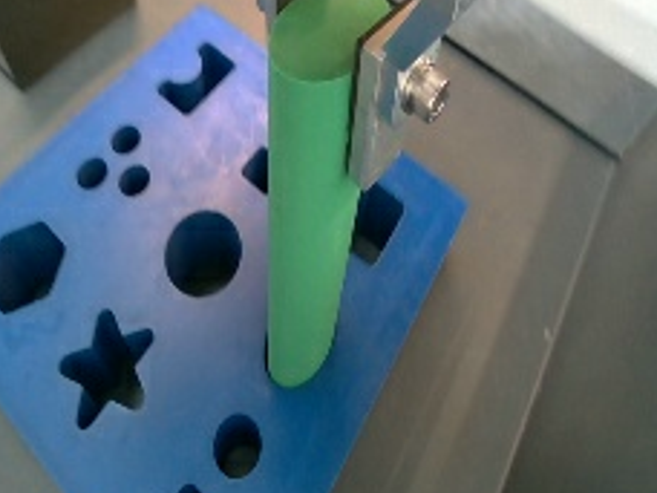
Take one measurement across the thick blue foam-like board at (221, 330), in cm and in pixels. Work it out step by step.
Real size ≈ 23.1 cm
Opposite edges: (13, 176), (355, 430)
Size in the image = √((355 − 13)² + (430 − 176)²) = 426 px
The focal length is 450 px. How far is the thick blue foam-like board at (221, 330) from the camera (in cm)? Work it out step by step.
Distance = focal length × real size / size in the image = 450 × 23.1 / 426 = 24.4 cm
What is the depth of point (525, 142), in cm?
37.9
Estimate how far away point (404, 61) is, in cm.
10.7
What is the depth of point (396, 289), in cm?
26.0
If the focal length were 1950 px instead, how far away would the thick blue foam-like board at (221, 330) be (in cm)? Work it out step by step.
Distance = focal length × real size / size in the image = 1950 × 23.1 / 426 = 105.7 cm
